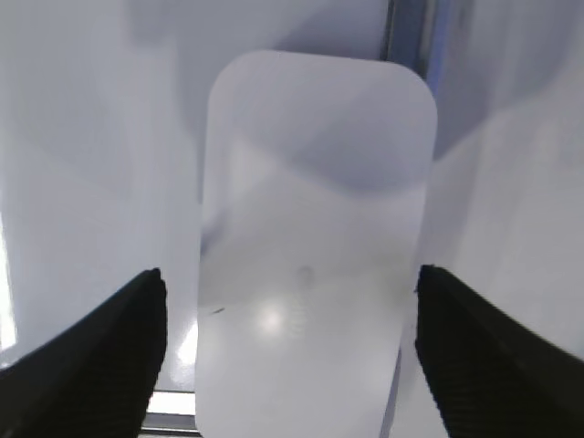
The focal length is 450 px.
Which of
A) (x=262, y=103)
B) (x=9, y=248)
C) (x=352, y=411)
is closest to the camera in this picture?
(x=262, y=103)

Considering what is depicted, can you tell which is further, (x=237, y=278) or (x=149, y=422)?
(x=149, y=422)

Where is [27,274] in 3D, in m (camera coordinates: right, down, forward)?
(-0.102, 0.028, 0.174)

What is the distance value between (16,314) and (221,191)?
0.115 metres

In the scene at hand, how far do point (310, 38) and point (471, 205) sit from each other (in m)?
0.085

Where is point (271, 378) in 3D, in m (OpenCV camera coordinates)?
(-0.007, 0.054, 0.139)

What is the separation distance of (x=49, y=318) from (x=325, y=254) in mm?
122

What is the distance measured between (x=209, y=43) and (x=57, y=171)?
7.1cm

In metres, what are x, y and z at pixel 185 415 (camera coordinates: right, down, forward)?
(-0.043, 0.085, 0.179)

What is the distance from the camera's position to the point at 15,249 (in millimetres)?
171

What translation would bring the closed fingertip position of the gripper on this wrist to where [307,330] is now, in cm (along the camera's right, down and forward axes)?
(0.5, 1.3, 1.2)

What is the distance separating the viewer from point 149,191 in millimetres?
164

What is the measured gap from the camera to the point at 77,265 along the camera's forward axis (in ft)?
0.567

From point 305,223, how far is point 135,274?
3.29 inches

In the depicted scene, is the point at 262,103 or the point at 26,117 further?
the point at 26,117

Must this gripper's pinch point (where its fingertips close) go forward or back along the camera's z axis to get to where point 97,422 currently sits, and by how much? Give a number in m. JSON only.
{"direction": "back", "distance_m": 0.042}

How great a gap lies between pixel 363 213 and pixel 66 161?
108 mm

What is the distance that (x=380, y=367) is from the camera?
0.137 meters

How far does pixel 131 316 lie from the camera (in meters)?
0.095

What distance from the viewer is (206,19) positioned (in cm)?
14.6

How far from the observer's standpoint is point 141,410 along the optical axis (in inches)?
4.04

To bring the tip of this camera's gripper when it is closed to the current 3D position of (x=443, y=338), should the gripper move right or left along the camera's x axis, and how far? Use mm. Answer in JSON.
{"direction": "right", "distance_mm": 35}

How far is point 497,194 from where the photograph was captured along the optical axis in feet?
0.551

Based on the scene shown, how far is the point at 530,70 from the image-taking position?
0.155m

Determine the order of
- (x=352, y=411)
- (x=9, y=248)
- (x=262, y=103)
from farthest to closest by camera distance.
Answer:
(x=9, y=248), (x=352, y=411), (x=262, y=103)

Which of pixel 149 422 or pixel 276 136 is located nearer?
pixel 276 136

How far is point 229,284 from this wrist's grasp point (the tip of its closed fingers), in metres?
0.020
